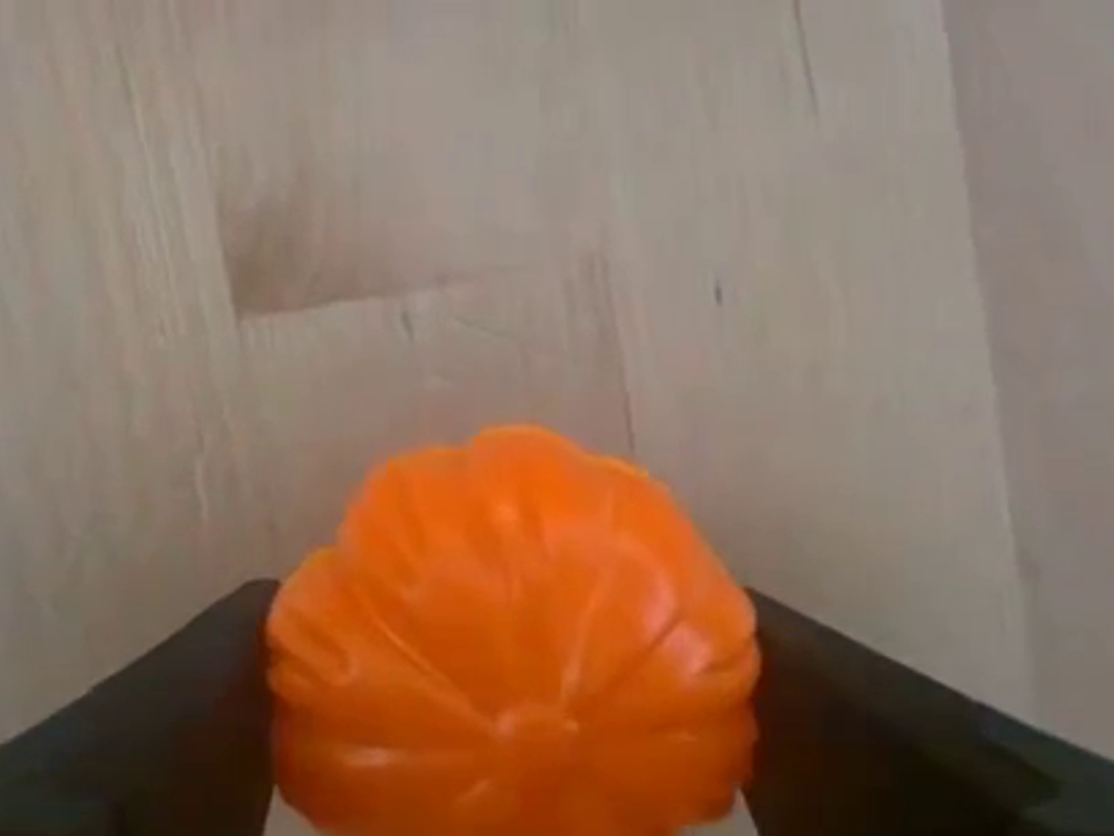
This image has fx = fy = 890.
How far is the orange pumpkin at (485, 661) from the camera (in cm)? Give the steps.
True size ≈ 4.3 cm
Endpoints: (340, 528), (676, 835)
Apparent size = sqrt((676 - 340)^2 + (835 - 528)^2) = 455 px
Depth = focal length * true size / apparent size = 890 * 4.3 / 455 = 8.4 cm
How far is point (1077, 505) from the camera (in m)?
0.11
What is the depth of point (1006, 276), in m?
0.11
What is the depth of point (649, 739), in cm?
7.9
